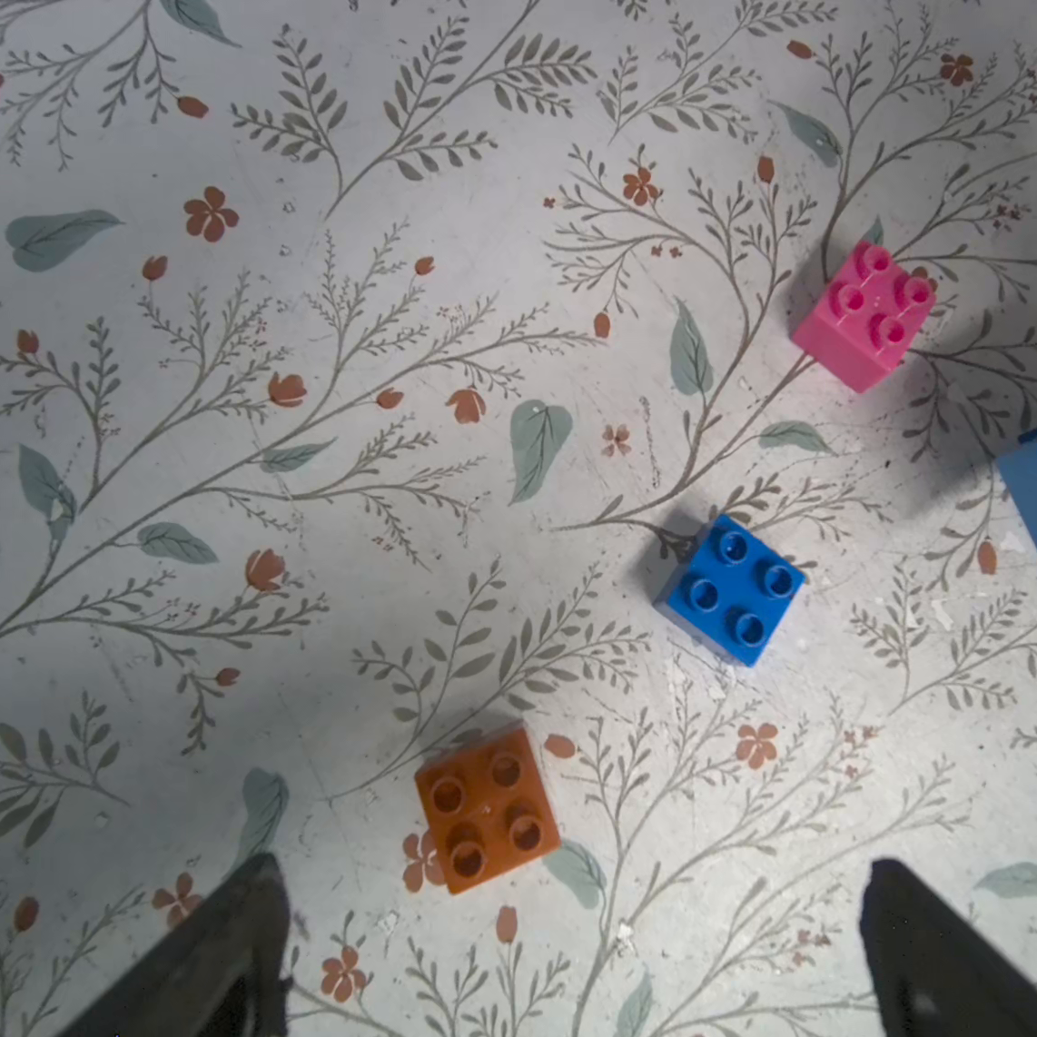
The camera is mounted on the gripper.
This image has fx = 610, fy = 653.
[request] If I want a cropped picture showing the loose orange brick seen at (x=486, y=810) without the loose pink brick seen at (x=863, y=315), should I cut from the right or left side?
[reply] Right.
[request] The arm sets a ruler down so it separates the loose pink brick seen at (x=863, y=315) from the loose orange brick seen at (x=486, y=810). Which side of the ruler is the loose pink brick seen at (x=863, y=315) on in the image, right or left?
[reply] Right.
